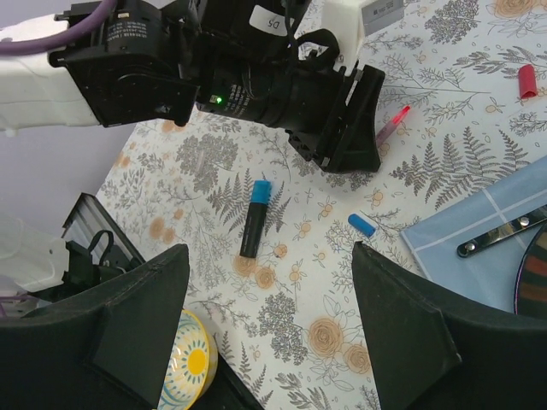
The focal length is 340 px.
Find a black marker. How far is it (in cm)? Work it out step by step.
Location: (257, 211)
Edge pixels: (248, 257), (263, 180)
Apparent size = √((263 - 248)² + (257 - 180)²) = 78 px
Physical size ≈ 10.5 cm
Distance = focal length × physical size / apparent size = 340 × 10.5 / 78 = 45.8 cm
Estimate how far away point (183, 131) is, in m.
0.627
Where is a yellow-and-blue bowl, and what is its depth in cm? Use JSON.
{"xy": [191, 373], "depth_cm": 43.7}
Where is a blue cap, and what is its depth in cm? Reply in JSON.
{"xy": [262, 187], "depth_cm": 45.4}
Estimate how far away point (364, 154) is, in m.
0.346
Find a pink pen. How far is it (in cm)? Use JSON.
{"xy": [388, 130], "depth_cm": 38.6}
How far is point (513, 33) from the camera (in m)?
0.344
